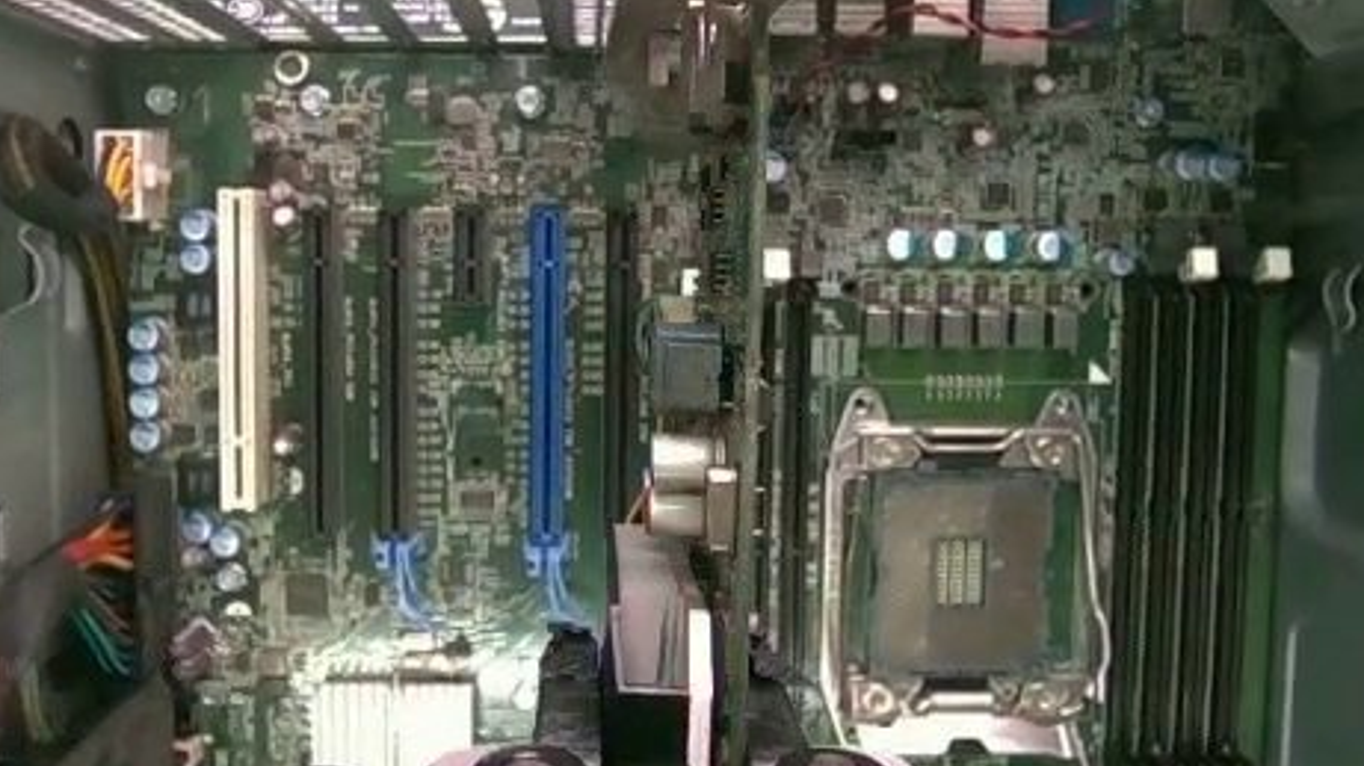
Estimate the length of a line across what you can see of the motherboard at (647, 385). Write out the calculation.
True size ≈ 31.5 cm
Edges: (132, 375), (1274, 398)
Apparent size = √((1274 − 132)² + (398 − 375)²) = 1142 px
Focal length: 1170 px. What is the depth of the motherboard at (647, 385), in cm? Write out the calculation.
Depth = focal length × true size / apparent size = 1170 × 31.5 / 1142 = 32.3 cm
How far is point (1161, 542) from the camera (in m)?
0.32
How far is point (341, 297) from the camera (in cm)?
31.7
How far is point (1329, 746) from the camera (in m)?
0.30
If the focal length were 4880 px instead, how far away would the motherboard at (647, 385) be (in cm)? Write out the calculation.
Depth = focal length × true size / apparent size = 4880 × 31.5 / 1142 = 134.6 cm
